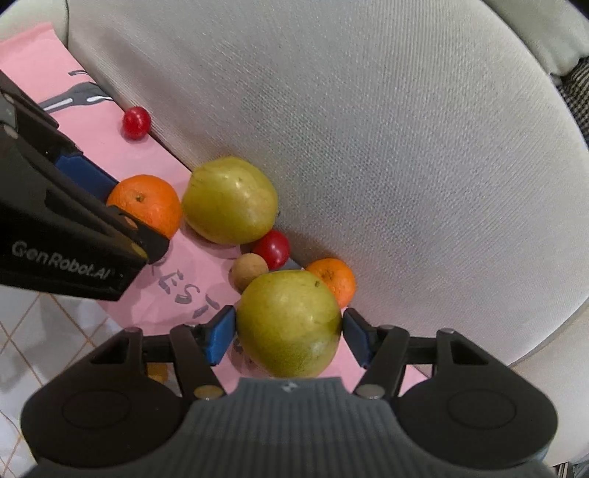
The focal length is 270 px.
How far into the scene is the point at (304,331), counting from the camera? A rough figure will do. Use a full sentence. Answer: From where the picture was taken, the point at (304,331) is about 13 cm away.
Estimate the camera's range to the point at (444,120). A rough figure will do. Use a full sentence. Answer: The distance from the camera to the point at (444,120) is 15 cm.
How far from the camera would you say the point at (433,234) is? A rough figure will do. Use a full sentence. Answer: Along the camera's viewing axis, the point at (433,234) is 19 cm out.
Find the distance between the point at (299,373) and the camera. A rough figure will do. Tell me briefly. Answer: The point at (299,373) is at a depth of 13 cm.
From this vantage point, how far off is the point at (289,404)? A rough figure will do. Use a full sentence. Answer: From where the picture was taken, the point at (289,404) is about 5 cm away.
Distance between the point at (433,234) and the point at (304,331) please
A rough figure will do. Use a full sentence. Answer: In the real scene, the point at (433,234) and the point at (304,331) are separated by 13 cm, point to point.
